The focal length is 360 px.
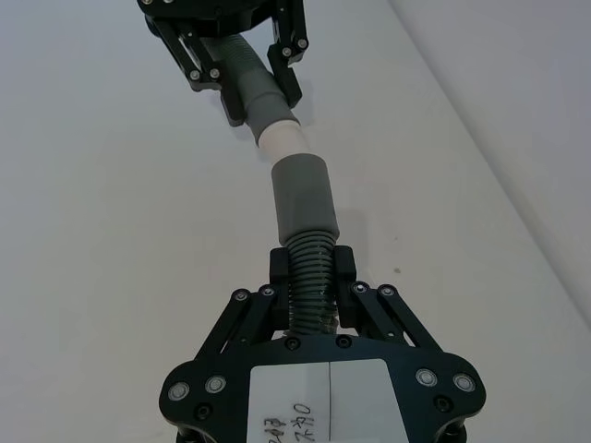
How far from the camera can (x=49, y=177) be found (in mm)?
269

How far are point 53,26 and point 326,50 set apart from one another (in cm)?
26.4

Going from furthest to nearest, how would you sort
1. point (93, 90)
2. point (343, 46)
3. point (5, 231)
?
point (343, 46), point (93, 90), point (5, 231)

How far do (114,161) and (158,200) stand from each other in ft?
0.164

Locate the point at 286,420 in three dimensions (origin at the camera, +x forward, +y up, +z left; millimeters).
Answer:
(93, -51, 3)

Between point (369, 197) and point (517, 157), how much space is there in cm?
17.2

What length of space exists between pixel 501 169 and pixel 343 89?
17.1cm

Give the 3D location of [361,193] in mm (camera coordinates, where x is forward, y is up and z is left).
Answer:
(303, 23, -53)

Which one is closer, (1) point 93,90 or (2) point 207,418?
(2) point 207,418

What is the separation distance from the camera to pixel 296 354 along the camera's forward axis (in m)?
0.112

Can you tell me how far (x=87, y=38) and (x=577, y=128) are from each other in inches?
17.87

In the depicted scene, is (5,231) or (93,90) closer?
(5,231)

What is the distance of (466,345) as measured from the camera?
256 mm

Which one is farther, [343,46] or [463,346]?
[343,46]

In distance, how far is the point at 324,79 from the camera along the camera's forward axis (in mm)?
358

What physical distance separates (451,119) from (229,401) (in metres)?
0.350

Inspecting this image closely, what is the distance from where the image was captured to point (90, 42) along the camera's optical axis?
0.336 metres

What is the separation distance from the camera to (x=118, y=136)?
294 mm

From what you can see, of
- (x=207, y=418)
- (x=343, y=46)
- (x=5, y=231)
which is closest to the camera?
(x=207, y=418)

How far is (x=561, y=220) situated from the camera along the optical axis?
0.325 meters

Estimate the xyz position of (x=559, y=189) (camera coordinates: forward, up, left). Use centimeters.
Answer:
(33.6, 3.0, -24.5)

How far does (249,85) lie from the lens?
6.96 inches

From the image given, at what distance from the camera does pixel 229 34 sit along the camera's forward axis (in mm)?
183
